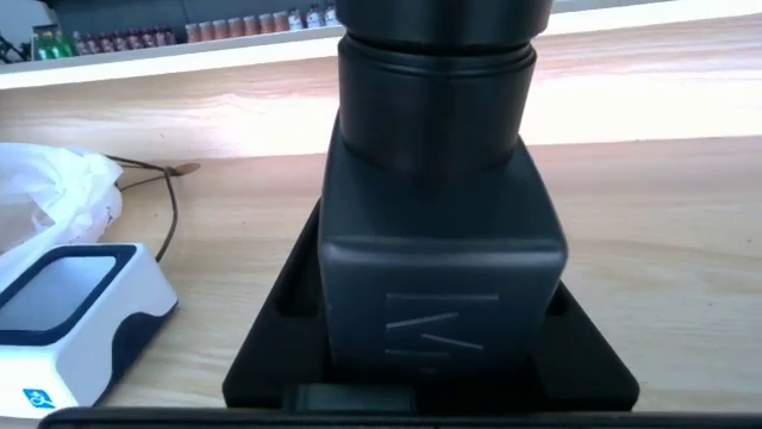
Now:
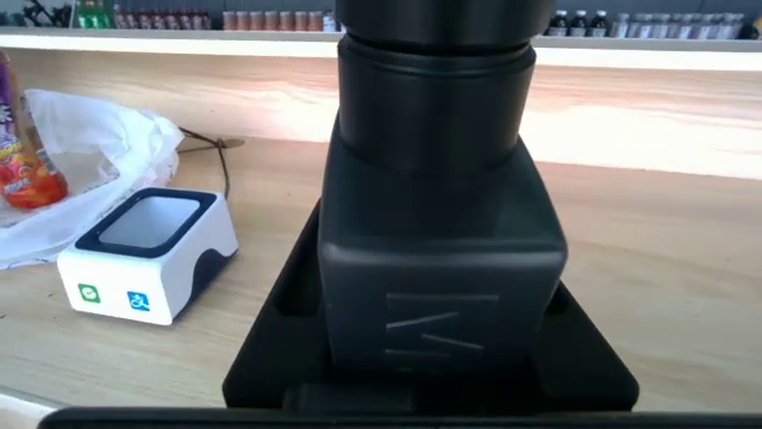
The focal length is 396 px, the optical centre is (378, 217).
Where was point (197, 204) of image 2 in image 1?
[112, 261]
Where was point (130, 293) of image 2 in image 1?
[26, 391]
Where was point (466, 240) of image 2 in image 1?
on the gripper
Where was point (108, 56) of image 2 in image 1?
[38, 91]
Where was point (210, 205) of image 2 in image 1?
[128, 260]
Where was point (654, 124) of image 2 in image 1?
[644, 89]
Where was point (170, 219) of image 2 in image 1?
[80, 286]
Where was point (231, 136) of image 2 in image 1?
[184, 161]
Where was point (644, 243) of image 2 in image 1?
[651, 233]
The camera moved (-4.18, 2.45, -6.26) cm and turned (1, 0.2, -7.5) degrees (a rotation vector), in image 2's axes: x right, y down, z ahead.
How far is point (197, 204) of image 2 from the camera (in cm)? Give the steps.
Match in image 1: (112, 261)
Lens distortion: small
Corrected for the turn = (112, 261) rotated by (-1, -0.2, 7.5) degrees = (106, 233)
Shift in x = 106 - 197 = -91 px
Pixels from centre = 106 - 378 = -272 px
Depth = (focal length × move right - pixels from centre × move ahead) / shift = (396 × (-4.18) - (-272) × (-6.26)) / (-91) = (-1655.28 - 1702.72) / (-91) = -3358 / (-91) = 36.9 cm
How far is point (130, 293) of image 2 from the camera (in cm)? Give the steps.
Match in image 1: (26, 391)
Lens distortion: small
Corrected for the turn = (26, 391) rotated by (-1, -0.2, 7.5) degrees = (1, 352)
Shift in x = 1 - 130 = -129 px
Pixels from centre = 1 - 378 = -377 px
Depth = (focal length × move right - pixels from centre × move ahead) / shift = (396 × (-4.18) - (-377) × (-6.26)) / (-129) = (-1655.28 - 2360.02) / (-129) = -4015.3 / (-129) = 31.1 cm
